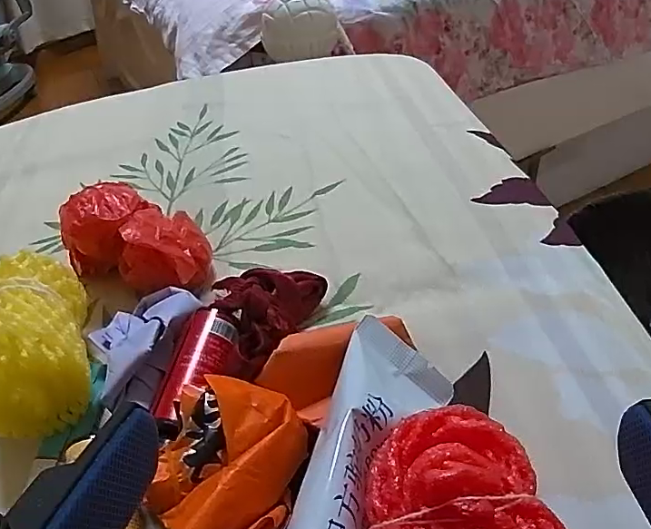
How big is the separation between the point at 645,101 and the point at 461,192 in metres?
1.18

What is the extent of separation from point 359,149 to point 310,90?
9.7 cm

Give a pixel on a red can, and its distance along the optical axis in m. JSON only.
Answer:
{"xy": [198, 351], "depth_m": 0.192}

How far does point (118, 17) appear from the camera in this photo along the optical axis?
1670mm

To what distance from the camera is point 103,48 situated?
2127 millimetres

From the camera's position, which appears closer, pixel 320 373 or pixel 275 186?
pixel 320 373

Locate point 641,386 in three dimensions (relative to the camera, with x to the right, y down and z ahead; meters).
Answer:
(0.125, 0.050, 0.195)

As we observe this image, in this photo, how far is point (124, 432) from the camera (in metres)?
0.10

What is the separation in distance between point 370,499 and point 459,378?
8.0 cm

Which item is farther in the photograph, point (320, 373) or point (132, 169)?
point (132, 169)

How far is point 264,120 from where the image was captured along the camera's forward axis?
36.9 centimetres

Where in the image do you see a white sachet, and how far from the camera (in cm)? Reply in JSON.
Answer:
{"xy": [357, 433], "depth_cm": 15.6}

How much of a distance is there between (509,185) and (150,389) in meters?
0.22

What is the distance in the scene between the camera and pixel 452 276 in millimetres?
245

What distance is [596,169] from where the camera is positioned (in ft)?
4.20

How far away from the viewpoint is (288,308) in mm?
209

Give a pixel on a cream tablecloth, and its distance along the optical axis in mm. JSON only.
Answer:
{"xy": [298, 174], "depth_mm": 313}

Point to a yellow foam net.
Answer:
(30,351)

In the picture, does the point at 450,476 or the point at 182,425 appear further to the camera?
the point at 182,425

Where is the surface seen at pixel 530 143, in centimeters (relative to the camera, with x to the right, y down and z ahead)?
(39.4, -23.5, 101.8)

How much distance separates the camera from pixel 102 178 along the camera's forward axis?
33.0cm
